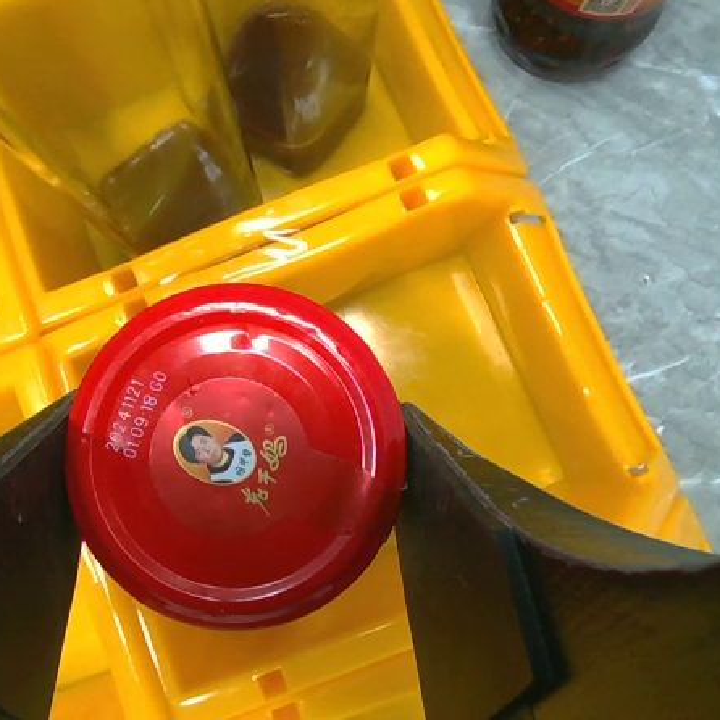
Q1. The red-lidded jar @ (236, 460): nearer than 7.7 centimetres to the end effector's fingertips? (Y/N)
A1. Y

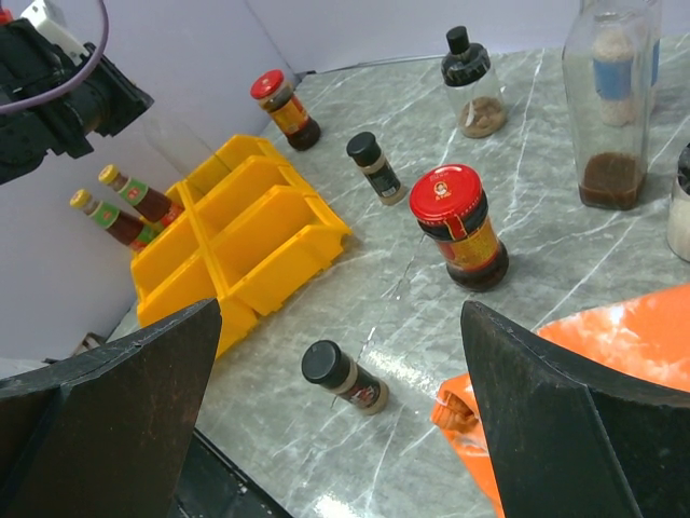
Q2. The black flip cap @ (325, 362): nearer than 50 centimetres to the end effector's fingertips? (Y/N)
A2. Y

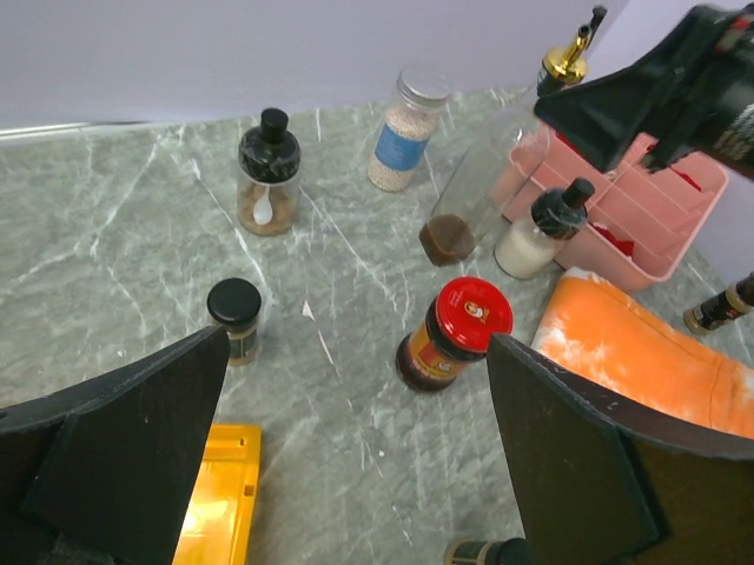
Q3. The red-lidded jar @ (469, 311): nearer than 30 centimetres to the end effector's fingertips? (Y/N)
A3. Y

